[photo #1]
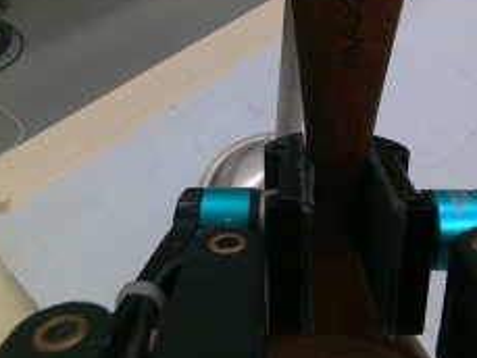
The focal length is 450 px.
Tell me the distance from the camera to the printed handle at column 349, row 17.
~7.6cm

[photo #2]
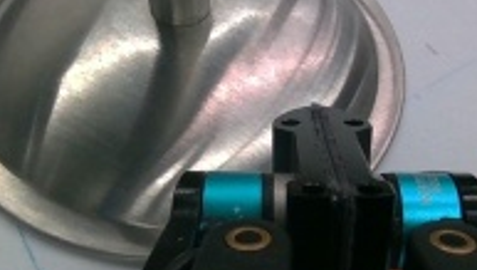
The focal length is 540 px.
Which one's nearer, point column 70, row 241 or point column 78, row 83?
point column 70, row 241

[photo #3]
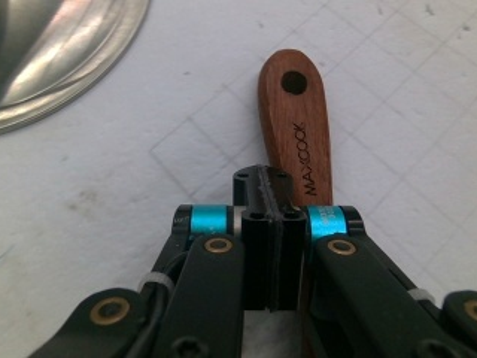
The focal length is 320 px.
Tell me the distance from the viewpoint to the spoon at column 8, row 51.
~12.9cm

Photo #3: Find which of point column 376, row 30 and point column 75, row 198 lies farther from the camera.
point column 376, row 30

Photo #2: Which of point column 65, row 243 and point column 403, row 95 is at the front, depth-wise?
point column 65, row 243

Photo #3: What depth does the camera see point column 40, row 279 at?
~10.6cm

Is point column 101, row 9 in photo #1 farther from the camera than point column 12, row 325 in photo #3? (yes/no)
yes

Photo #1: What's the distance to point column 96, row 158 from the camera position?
~43.4cm

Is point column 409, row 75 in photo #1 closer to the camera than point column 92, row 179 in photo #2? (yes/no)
no

